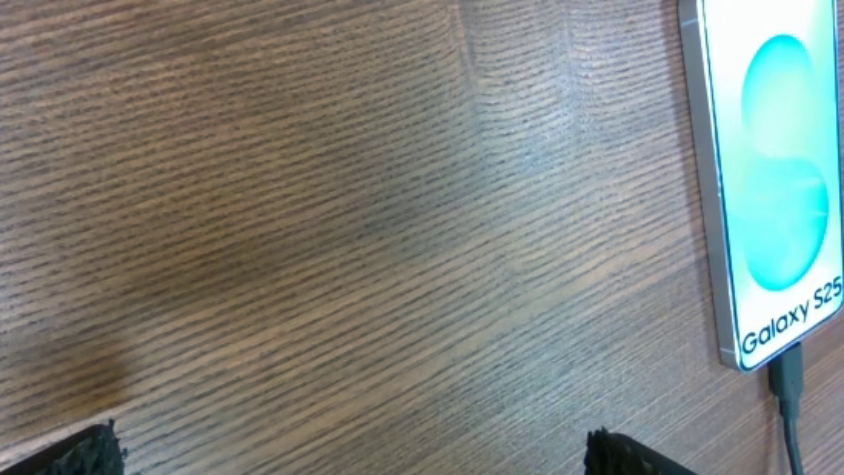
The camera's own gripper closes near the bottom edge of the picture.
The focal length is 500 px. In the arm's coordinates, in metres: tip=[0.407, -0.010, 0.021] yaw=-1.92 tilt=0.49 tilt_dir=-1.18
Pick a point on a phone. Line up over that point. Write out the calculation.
Phone: pixel (760, 43)
Where the gripper would land: (308, 392)
Gap right in the picture ≈ 0.157 m
Gap up in the picture ≈ 0.105 m
Picture right, in the arm's axes = (cos(yaw), sin(yaw)) = (cos(-1.92), sin(-1.92)) = (-0.342, -0.940)
Picture up, in the arm's axes = (-sin(yaw), cos(yaw)) = (0.940, -0.342)
Move = gap right × picture right + gap up × picture up = 0.157 × (-0.342, -0.940) + 0.105 × (0.940, -0.342) = (0.045, -0.183) m
New position = tip + move = (0.407, -0.010) + (0.045, -0.183) = (0.452, -0.193) m
Distance to move = √(0.045² + (-0.183)²) = 0.188 m
Lined up before the move (within 0.02 m)? 0.188 ≥ 0.02, so no
